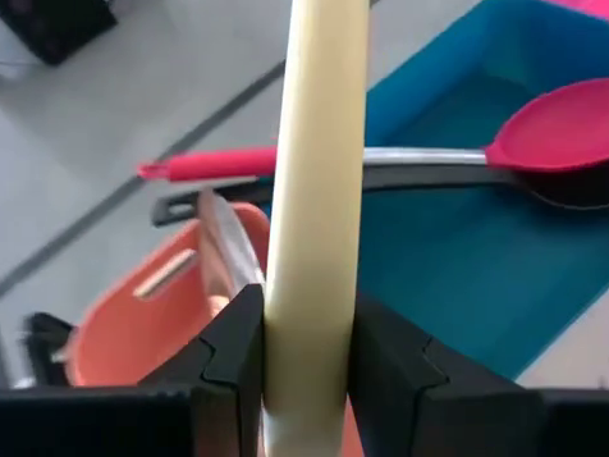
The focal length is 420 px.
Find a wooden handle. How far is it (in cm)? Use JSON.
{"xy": [317, 183], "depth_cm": 8.4}
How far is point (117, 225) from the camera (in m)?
1.600
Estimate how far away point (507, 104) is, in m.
0.328
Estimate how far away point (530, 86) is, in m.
0.328
